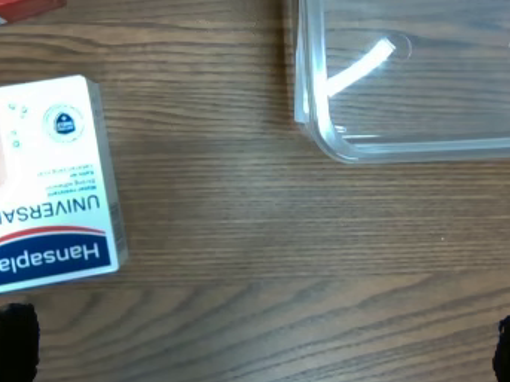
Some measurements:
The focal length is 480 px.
Query: If the container at (503, 39) were pushed sideways toward the image's middle, would it go left or right?
Result: left
Query: Where, left or right, would the container at (503, 39) be in a left-right mirrored copy of the picture?
Result: left
